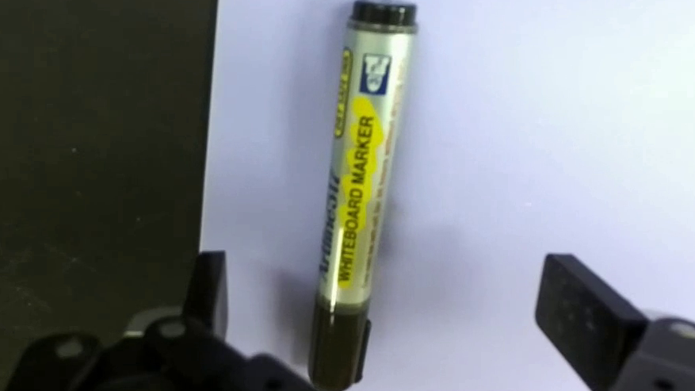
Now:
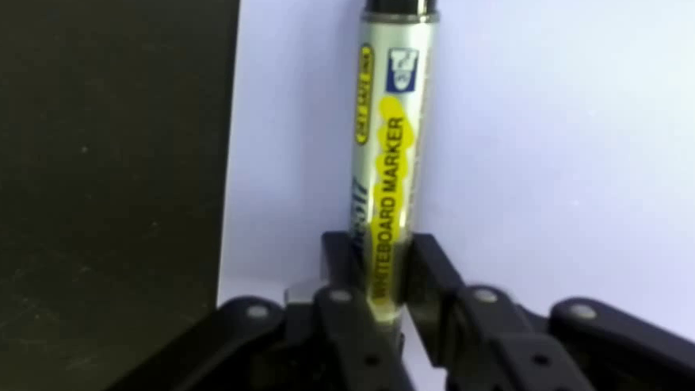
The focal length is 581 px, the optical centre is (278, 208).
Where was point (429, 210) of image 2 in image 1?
[398, 205]
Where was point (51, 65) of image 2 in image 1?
[43, 73]
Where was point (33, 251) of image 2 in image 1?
[26, 243]
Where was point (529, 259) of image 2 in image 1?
[487, 256]
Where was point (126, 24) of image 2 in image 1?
[112, 36]
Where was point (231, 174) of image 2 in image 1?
[209, 174]
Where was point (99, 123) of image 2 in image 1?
[87, 126]
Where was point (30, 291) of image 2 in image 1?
[23, 280]
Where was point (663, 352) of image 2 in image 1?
on the gripper
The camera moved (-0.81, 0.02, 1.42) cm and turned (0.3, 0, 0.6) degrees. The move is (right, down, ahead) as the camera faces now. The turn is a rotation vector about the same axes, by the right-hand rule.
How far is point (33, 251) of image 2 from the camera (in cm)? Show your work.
Same point in image 1: (26, 243)
Lens distortion: small
Without the rotation = (26, 243) rotated by (-0.3, 0, -0.6) degrees = (26, 249)
Disparity in x = 26 - 33 = -7 px, too small to triangulate
Depth ~ 17.4 cm
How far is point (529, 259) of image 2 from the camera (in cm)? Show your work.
Same point in image 1: (487, 256)
Lens distortion: small
Without the rotation = (487, 256) rotated by (-0.3, 0, -0.6) degrees = (488, 257)
Disparity in x = 488 - 529 = -41 px
Pixels from centre = 488 - 278 = 210 px
Depth = (focal length * move right - pixels from centre * move ahead) / disparity = (581 * (-0.81) - 210 * 1.42) / (-41) = (-470.61 - 298.2) / (-41) = -768.81 / (-41) = 18.8 cm
